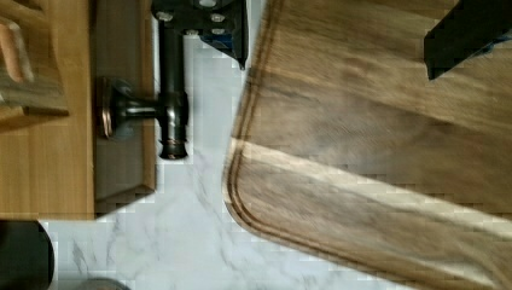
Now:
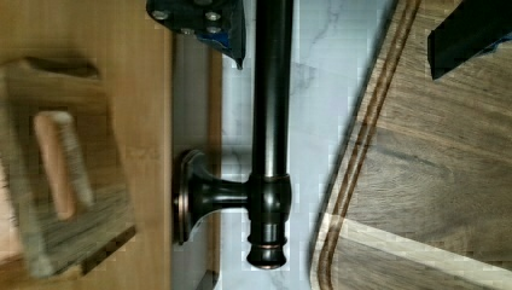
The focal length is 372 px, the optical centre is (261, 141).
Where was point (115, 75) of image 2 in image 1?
[54, 12]
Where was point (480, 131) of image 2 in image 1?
[339, 71]
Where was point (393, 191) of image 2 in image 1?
[280, 120]
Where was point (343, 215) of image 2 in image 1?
[245, 139]
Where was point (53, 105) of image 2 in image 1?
[10, 17]
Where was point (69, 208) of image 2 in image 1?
[16, 74]
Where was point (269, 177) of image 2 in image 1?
[170, 93]
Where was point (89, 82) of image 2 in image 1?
[36, 13]
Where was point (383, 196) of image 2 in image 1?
[273, 124]
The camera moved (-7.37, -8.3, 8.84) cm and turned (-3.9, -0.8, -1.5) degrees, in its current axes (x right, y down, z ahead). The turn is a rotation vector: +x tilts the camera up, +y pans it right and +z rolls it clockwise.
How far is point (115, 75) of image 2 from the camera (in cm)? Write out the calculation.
In image 1: (54, 12)
Lens distortion: small
Without the rotation = (54, 12) rotated by (3.9, 0.8, 1.5) degrees = (59, -21)
Disparity in y = -21 − 75 = -96 px
Pixels from centre = -21 − 141 = -162 px
Depth = (focal length × move down − pixels from centre × move ahead) / disparity = (372 × (-8.3) − (-162) × 8.84) / (-96) = (-3087.6 − (-1432.08)) / (-96) = -1655.52 / (-96) = 17.2 cm
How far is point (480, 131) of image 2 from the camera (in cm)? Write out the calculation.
In image 1: (339, 71)
Lens distortion: small
Without the rotation = (339, 71) rotated by (3.9, 0.8, 1.5) degrees = (348, 46)
Disparity in x = 348 − 480 = -132 px
Pixels from centre = 348 − 261 = 87 px
Depth = (focal length × move right − pixels from centre × move ahead) / disparity = (372 × (-7.37) − 87 × 8.84) / (-132) = (-2741.64 − 769.08) / (-132) = -3510.72 / (-132) = 26.6 cm
